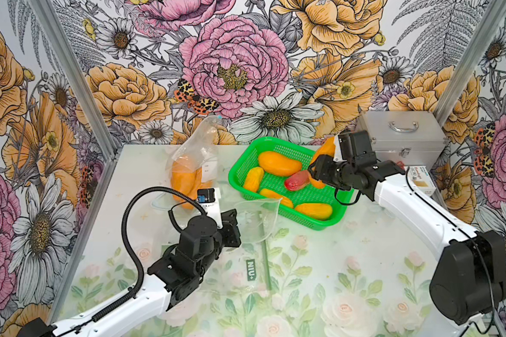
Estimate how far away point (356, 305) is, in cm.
88.1
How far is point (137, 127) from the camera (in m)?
1.200
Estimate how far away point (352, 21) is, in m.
0.914
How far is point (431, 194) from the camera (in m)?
1.099
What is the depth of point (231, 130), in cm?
121.3
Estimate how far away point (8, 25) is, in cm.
76.1
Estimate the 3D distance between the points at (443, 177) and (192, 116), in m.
0.916
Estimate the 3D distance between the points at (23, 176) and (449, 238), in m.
0.922
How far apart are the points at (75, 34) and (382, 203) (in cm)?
94.1
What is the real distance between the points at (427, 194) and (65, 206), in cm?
115.8
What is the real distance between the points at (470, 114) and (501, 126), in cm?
13.8
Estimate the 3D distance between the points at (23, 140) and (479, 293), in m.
0.994
